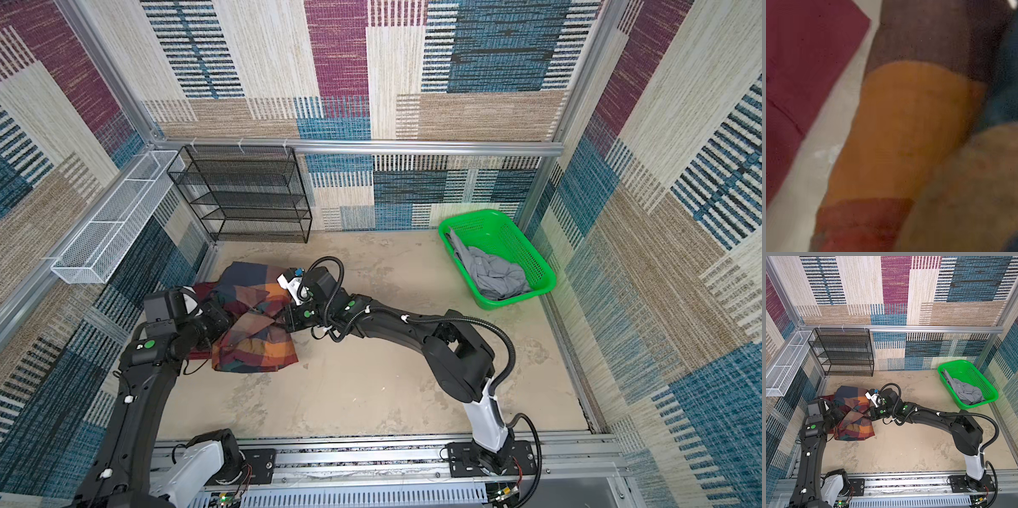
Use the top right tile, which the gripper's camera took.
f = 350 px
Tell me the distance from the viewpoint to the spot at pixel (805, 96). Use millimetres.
261

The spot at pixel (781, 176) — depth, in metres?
0.242

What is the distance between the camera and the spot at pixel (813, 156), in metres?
0.287

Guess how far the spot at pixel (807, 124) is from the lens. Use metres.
0.258

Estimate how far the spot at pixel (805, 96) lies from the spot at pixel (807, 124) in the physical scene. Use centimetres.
1.9

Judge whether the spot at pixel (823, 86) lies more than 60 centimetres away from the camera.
no

